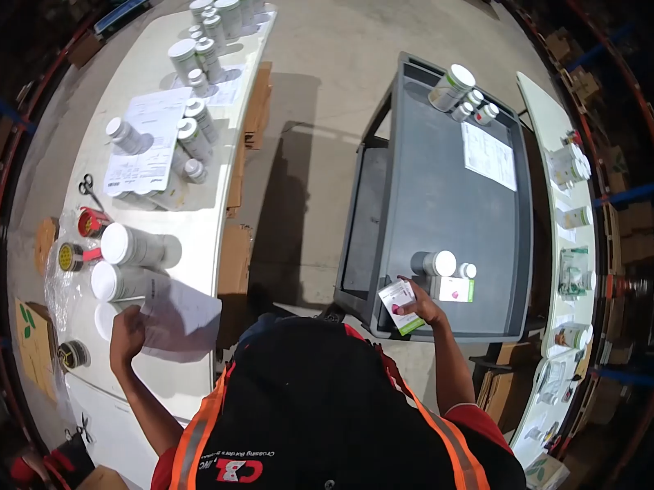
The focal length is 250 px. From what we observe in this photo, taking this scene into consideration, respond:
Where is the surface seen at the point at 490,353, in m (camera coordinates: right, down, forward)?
(1.208, 0.792, 1.436)

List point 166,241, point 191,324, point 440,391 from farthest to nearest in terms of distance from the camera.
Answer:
point 166,241, point 191,324, point 440,391

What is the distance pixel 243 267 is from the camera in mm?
999

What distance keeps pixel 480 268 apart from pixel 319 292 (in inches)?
34.54

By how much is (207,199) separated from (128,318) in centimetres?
41.8

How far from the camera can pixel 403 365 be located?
4.673ft

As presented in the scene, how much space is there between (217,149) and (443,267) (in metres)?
0.743

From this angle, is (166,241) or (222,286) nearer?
(166,241)

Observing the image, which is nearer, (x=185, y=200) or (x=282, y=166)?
(x=185, y=200)

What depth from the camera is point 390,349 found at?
1519mm

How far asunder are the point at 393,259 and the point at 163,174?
64.7 cm

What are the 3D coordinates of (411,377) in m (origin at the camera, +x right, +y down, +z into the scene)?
(0.545, 0.835, 1.372)

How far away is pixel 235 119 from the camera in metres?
0.697

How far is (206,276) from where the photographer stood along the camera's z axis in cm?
64.1

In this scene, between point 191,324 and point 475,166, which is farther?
point 475,166

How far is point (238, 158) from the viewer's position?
0.879 metres

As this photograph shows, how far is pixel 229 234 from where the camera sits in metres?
0.946

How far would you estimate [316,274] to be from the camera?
1411mm

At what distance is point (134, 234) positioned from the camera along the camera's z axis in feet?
1.568

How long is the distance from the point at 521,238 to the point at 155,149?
1.235 m

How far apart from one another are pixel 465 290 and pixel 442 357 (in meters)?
0.244

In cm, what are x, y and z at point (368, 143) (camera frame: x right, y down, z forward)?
(22.6, -54.2, 125.7)

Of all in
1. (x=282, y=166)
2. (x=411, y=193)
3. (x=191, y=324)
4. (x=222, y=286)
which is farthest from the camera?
(x=282, y=166)
